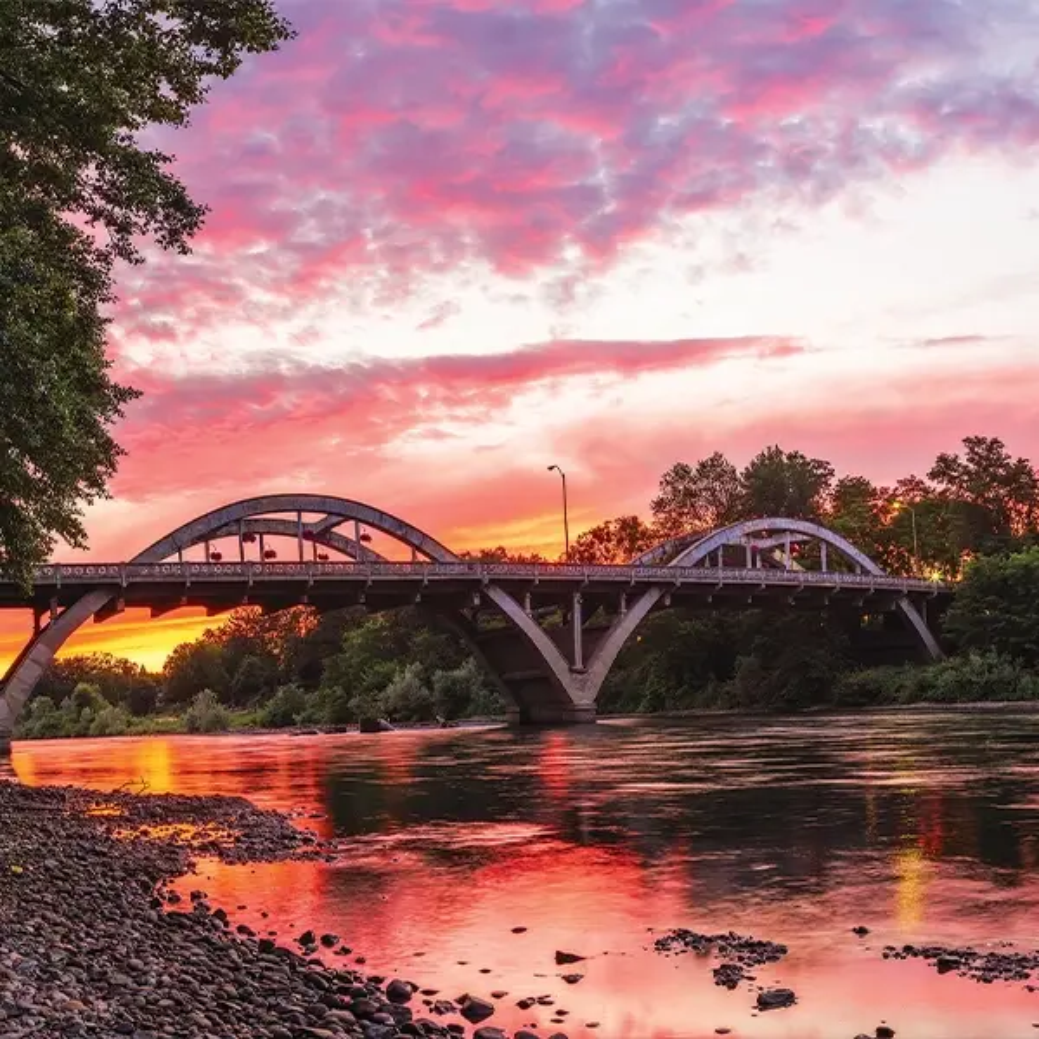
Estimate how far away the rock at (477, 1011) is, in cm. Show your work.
Endpoints: (460, 1010), (494, 1010)
True span ≈ 25.1 cm
Span in the image = 494 - 460 = 34 px
Focal length ≈ 1270 px
Depth = focal length * true span / span in the image = 1270 * 25.1 / 34 = 937.6 cm
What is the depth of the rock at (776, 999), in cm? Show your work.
Endpoints: (755, 1002), (796, 996)
True span ≈ 30.2 cm
Span in the image = sqrt((796 - 755)^2 + (1002 - 996)^2) = 41 px
Depth = focal length * true span / span in the image = 1270 * 30.2 / 41 = 935.5 cm
